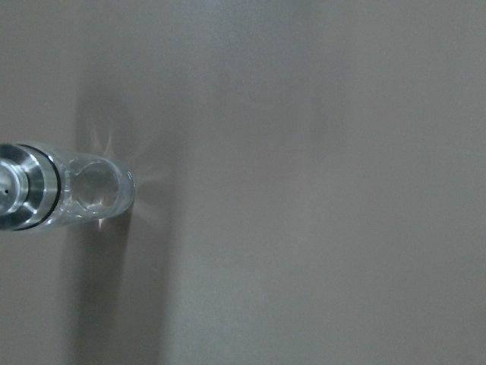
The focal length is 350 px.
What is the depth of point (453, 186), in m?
0.378
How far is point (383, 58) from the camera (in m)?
0.376
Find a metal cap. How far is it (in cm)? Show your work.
Position in the image: (29, 175)
Edges: (30, 147), (30, 227)
Size in the image = 227 − 147 = 80 px
True size ≈ 4.7 cm
Depth = focal length × true size ÷ size in the image = 350 × 4.7 ÷ 80 = 20.6 cm
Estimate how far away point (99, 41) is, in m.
0.366
